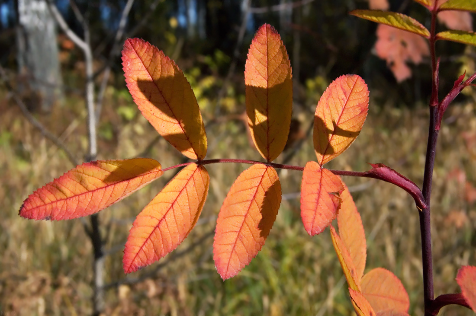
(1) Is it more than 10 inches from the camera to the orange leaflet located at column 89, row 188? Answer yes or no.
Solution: no
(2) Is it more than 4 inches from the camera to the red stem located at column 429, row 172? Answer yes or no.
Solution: yes
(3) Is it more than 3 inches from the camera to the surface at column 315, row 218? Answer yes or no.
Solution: yes
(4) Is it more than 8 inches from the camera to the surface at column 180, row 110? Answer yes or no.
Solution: no
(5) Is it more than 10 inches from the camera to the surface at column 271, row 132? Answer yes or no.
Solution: no
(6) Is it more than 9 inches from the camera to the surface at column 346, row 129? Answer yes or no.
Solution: no
